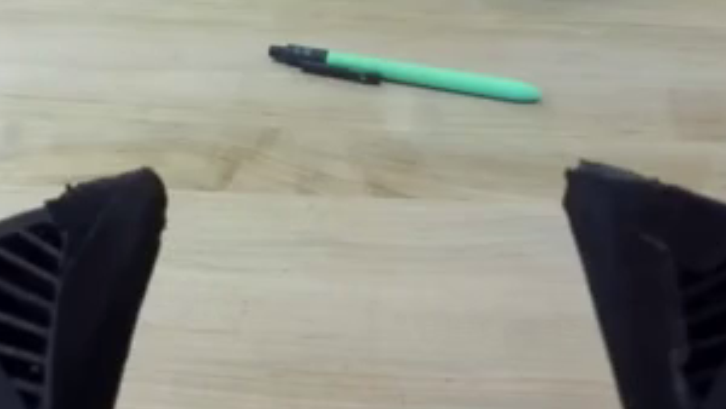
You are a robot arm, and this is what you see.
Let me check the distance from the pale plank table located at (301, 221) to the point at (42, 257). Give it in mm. 269 millimeters
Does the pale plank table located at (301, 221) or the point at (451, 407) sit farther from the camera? the pale plank table located at (301, 221)
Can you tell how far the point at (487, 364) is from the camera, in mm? 341 millimeters
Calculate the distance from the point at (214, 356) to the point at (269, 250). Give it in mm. 56 millimeters
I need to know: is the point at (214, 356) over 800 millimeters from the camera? no
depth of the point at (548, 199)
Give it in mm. 402 millimeters
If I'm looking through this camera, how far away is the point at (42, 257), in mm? 125 millimeters
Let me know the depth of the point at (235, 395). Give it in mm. 333 millimeters
